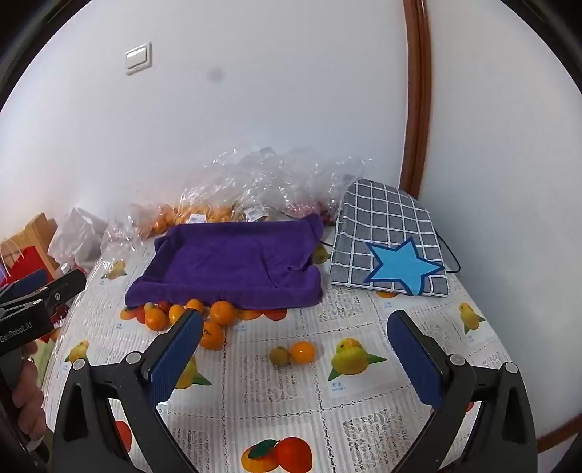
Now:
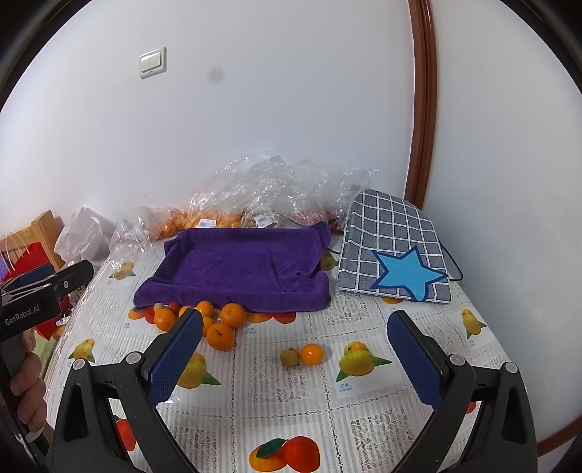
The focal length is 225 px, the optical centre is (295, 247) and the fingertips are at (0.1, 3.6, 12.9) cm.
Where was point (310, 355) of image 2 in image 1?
[300, 353]
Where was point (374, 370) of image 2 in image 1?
[367, 368]
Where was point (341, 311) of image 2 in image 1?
[333, 307]
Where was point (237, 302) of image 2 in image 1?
[227, 299]
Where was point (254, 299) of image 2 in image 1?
[244, 296]
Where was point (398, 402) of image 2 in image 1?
[393, 401]
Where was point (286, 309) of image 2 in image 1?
[276, 305]
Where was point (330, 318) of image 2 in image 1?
[323, 314]
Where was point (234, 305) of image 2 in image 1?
[223, 302]
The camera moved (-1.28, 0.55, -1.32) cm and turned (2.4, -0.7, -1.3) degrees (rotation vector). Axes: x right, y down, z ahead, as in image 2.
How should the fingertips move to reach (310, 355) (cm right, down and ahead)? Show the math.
Same point in image 1: (300, 353)
Lens distortion: small
With the camera's turn undone = (300, 353) rotated by (-2.4, 0.7, 1.3) degrees = (300, 365)
Parallax in x = 300 - 310 = -10 px
Pixels from centre = 300 - 295 = 5 px
Depth = (focal length · move right - pixels from centre · move ahead) / parallax = (225 · (-1.28) - 5 · (-1.32)) / (-10) = (-288 - (-6.6)) / (-10) = -281.4 / (-10) = 28.1 cm
Right of the camera ≈ 2.0 cm
Down from the camera ≈ 14.6 cm
From the fingertips = (right, down, depth) - fingertips = (2.0, 14.6, 28.1) - (0.1, 3.6, 12.9) = (1.9, 11.0, 15.2) cm
Would the fingertips close on that exact spot? no
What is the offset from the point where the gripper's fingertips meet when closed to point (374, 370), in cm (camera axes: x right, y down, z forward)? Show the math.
Same point in image 1: (367, 368)
Lens distortion: too large to triangulate
Estimated depth ≈ 27.2 cm
Right of the camera ≈ 11.3 cm
Down from the camera ≈ 17.5 cm
From the fingertips = (right, down, depth) - fingertips = (11.3, 17.5, 27.2) - (0.1, 3.6, 12.9) = (11.2, 13.9, 14.3) cm
Would the fingertips close on that exact spot? no
